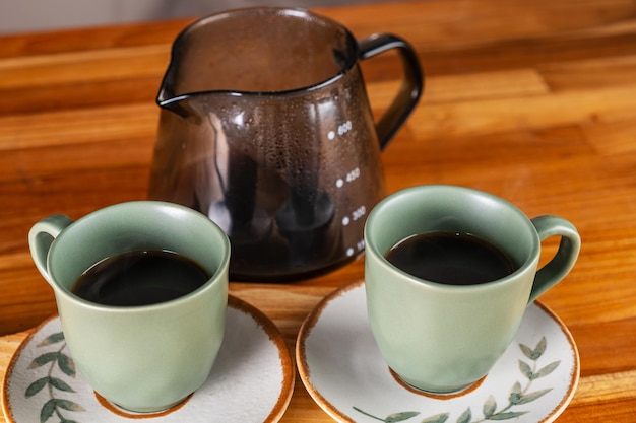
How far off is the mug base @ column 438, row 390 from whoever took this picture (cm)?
59.9 cm.
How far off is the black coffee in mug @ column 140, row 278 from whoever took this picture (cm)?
59.4 cm.
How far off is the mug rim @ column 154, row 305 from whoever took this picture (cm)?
54.0 cm.
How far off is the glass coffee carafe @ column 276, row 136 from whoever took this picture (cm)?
65.8 cm.
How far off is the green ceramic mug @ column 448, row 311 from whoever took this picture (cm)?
55.6 cm.
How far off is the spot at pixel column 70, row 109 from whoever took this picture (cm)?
86.4 cm.
